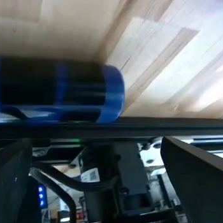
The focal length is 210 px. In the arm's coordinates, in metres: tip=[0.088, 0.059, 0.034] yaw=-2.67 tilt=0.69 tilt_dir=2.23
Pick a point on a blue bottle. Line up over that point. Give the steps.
Blue bottle: pixel (17, 89)
Where the gripper would land: (97, 123)
Error right in the image: about -0.036 m
Error up in the image: about 0.030 m
Image right, in the arm's axes = (cos(yaw), sin(yaw)) = (cos(-2.67), sin(-2.67)) = (-0.891, -0.454)
Image up, in the arm's axes = (-sin(yaw), cos(yaw)) = (0.454, -0.891)
Move = error right * image right + error up * image up = -0.036 * (-0.891, -0.454) + 0.030 * (0.454, -0.891) = (0.046, -0.010) m
Target = tip + move = (0.088, 0.059) + (0.046, -0.010) = (0.134, 0.049) m
Length of the move = sqrt(0.046^2 + (-0.010)^2) = 0.047 m
Lined up to begin with (within 0.02 m)? 0.047 >= 0.02, so no
